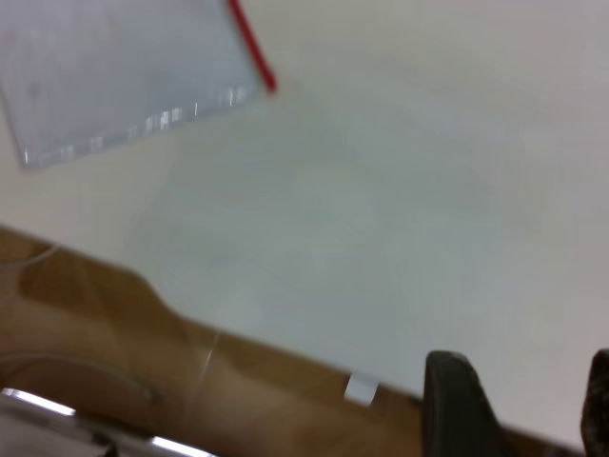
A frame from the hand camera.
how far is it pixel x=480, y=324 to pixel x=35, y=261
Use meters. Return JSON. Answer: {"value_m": 1.20}
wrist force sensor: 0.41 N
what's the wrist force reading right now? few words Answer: 0.41 N
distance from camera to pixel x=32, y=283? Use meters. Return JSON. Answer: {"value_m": 1.39}
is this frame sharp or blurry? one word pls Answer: Blurry
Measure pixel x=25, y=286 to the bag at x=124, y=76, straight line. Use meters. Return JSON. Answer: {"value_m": 1.02}
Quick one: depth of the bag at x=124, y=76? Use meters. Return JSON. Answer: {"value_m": 0.54}
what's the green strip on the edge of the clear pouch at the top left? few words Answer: The strip is red, not green
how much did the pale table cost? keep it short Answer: Can't tell from a photo
